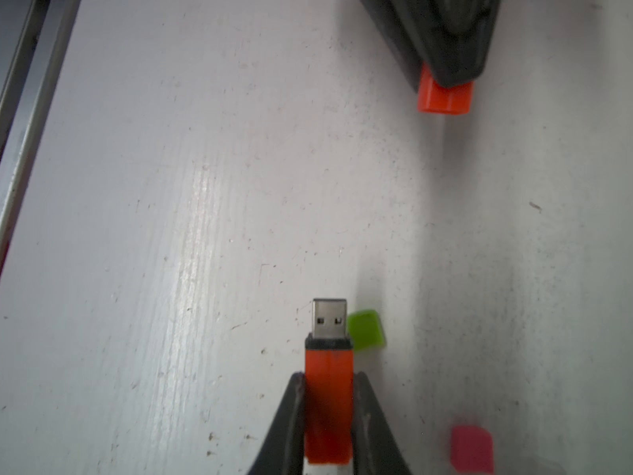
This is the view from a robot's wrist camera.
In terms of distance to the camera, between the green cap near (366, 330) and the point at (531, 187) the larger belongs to the point at (531, 187).
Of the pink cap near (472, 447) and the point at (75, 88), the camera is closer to the pink cap near (472, 447).
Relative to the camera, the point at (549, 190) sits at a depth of 16.1 cm.
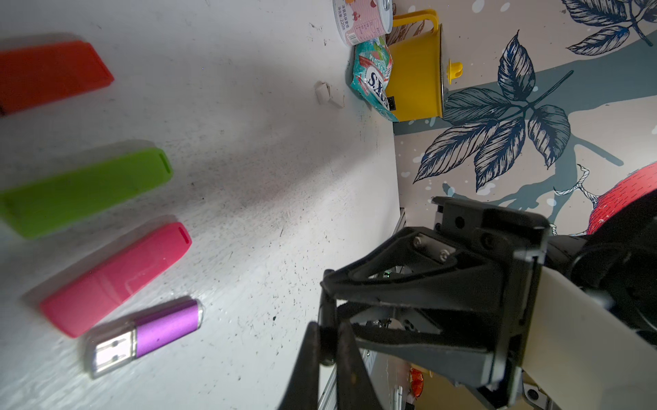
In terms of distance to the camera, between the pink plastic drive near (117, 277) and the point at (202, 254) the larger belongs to the point at (202, 254).
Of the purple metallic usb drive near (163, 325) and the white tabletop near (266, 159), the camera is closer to the purple metallic usb drive.
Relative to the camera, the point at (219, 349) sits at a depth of 15.8 cm.
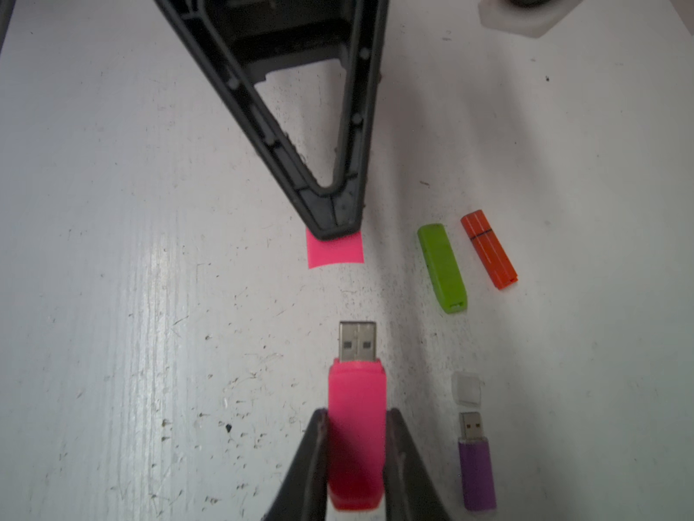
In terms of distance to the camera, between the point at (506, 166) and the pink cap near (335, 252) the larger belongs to the point at (506, 166).
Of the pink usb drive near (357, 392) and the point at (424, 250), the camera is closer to the pink usb drive near (357, 392).
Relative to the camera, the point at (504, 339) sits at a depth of 19.8 cm.
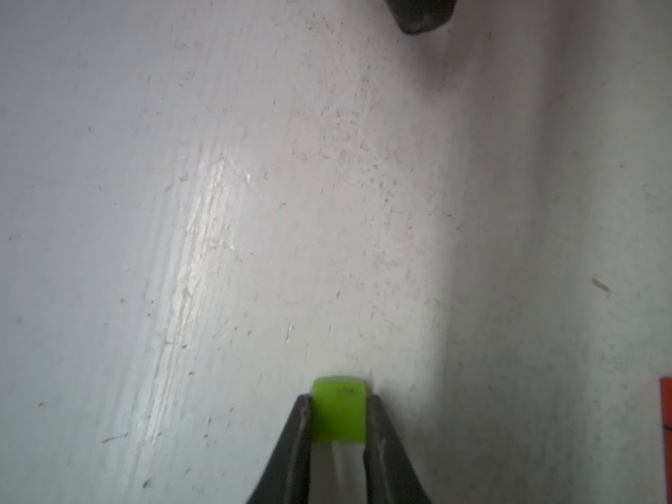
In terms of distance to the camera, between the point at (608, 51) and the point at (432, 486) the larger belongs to the point at (608, 51).
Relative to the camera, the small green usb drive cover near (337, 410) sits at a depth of 9.2 cm.
